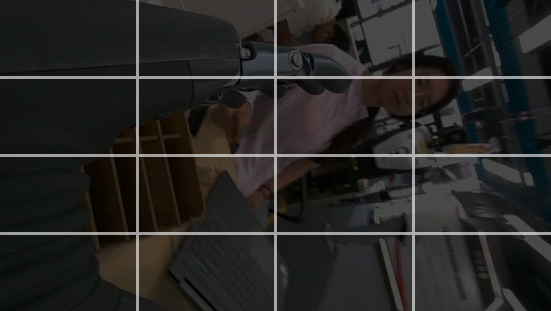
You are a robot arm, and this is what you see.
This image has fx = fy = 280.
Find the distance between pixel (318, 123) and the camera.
Depth: 94.7 centimetres.

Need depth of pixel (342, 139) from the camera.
It's about 99.6 centimetres away.

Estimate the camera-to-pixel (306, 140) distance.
Somewhere near 96.3 centimetres.

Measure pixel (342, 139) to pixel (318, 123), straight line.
Roughly 11.7 centimetres.

